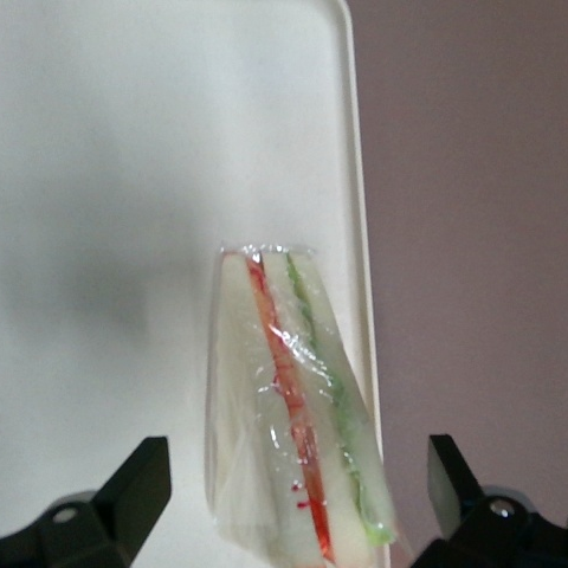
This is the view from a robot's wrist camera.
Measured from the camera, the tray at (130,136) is 23 cm away.
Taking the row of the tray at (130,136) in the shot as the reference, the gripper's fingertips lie below it.
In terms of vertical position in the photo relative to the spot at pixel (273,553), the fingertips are further up.
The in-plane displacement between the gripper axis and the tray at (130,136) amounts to 9 cm to the left and 12 cm up.
